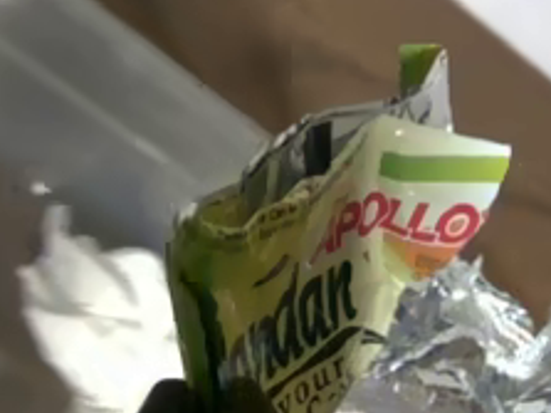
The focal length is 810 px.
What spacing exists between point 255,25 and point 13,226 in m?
0.145

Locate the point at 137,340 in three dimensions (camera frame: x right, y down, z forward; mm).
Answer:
(-44, 41, 251)

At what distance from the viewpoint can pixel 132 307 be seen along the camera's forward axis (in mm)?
251

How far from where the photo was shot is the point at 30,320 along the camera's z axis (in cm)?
23.9

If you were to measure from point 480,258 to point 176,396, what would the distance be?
0.328 m

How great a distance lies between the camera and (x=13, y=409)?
0.837ft

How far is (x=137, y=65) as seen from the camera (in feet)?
0.672

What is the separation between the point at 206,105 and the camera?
0.699 feet

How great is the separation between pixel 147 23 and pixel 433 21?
16.8cm

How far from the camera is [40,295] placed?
0.789 ft

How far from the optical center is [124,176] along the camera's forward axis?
24.5cm

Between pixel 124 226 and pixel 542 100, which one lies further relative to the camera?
pixel 542 100

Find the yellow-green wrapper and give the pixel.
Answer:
[305,305]

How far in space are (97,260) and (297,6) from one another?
0.174 meters

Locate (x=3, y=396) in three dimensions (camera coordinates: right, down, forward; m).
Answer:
(-0.087, 0.060, 0.254)

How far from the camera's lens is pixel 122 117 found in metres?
0.222
